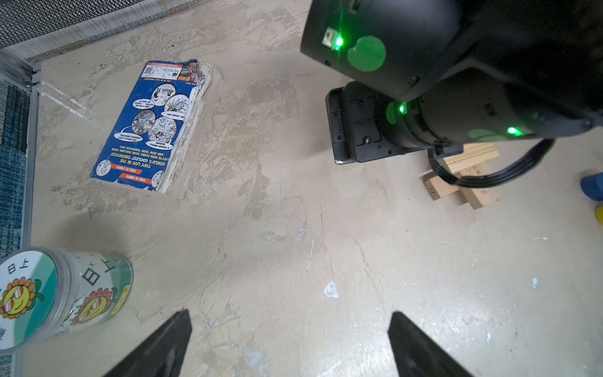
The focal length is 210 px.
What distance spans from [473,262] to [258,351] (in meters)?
0.266

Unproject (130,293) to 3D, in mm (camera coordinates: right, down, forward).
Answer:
(-199, 132, 266)

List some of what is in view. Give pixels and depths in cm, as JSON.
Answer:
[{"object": "green lamps", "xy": [339, 41], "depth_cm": 8.7}, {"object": "jar", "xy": [49, 294], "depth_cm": 18.9}]

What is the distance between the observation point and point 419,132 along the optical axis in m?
0.140

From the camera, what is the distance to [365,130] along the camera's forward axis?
0.185 metres

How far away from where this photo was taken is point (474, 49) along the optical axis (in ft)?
0.255

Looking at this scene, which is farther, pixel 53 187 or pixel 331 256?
pixel 53 187

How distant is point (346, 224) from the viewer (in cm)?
27.0

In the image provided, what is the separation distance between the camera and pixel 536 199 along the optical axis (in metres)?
0.262

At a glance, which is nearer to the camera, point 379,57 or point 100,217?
point 379,57

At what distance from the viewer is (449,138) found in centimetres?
12.3

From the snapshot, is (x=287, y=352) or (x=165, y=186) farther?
(x=165, y=186)

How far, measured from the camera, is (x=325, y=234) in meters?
0.269

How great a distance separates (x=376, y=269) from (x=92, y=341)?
350 mm

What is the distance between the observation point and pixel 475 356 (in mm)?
220

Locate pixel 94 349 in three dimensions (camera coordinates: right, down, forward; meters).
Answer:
(-0.231, 0.187, 0.250)

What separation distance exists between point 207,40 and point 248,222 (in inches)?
12.81

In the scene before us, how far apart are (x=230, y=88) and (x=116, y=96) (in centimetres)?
20.1
